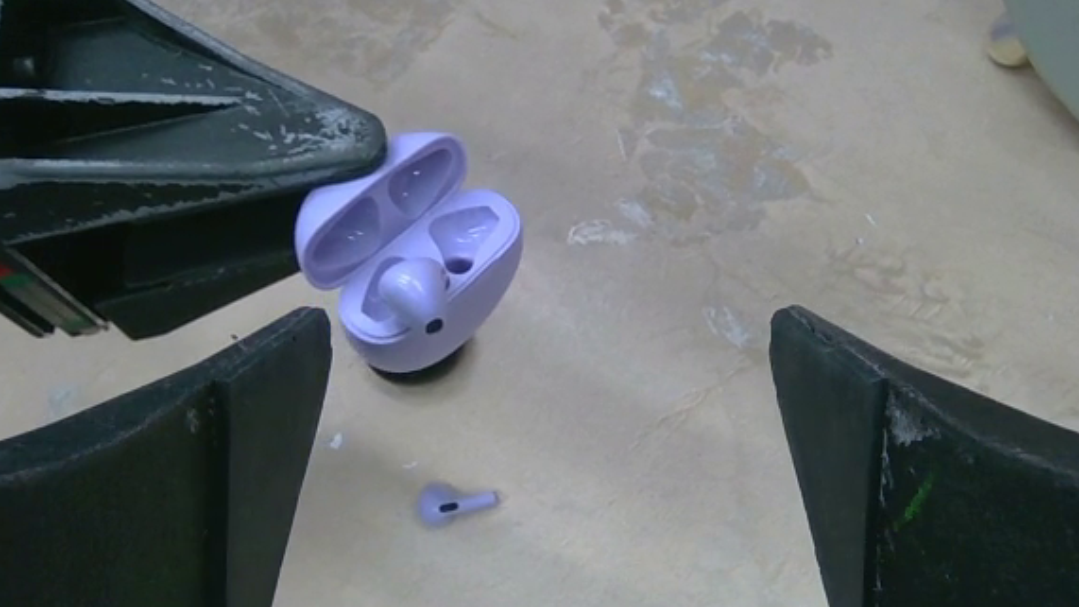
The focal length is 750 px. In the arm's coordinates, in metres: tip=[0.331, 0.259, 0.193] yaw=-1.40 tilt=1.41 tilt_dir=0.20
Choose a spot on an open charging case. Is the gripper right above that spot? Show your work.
Open charging case: pixel (411, 254)
Where the gripper would land: (626, 494)
Offset right in the picture ≈ -0.033 m
Offset up in the picture ≈ 0.022 m
Picture right, in the arm's axes = (cos(yaw), sin(yaw)) = (cos(-1.40), sin(-1.40)) = (0.170, -0.985)
Picture up, in the arm's axes = (-sin(yaw), cos(yaw)) = (0.985, 0.170)
Move = offset right · picture right + offset up · picture up = -0.033 · (0.170, -0.985) + 0.022 · (0.985, 0.170) = (0.016, 0.036) m
Target = tip + move = (0.331, 0.259) + (0.016, 0.036) = (0.347, 0.295) m
Length of the move = √(0.016² + 0.036²) = 0.039 m
Lined up (within 0.02 m)? 0.039 ≥ 0.02, so no
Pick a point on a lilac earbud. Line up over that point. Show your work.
Lilac earbud: pixel (452, 503)
Where the gripper would land: (626, 494)
Offset right in the picture ≈ -0.071 m
Offset up in the picture ≈ -0.003 m
Picture right, in the arm's axes = (cos(yaw), sin(yaw)) = (cos(-1.40), sin(-1.40)) = (0.170, -0.985)
Picture up, in the arm's axes = (-sin(yaw), cos(yaw)) = (0.985, 0.170)
Move = offset right · picture right + offset up · picture up = -0.071 · (0.170, -0.985) + (-0.003) · (0.985, 0.170) = (-0.015, 0.069) m
Target = tip + move = (0.331, 0.259) + (-0.015, 0.069) = (0.316, 0.328) m
Length of the move = √((-0.015)² + 0.069²) = 0.071 m
Lined up to begin with (within 0.02 m)? 0.071 ≥ 0.02, so no
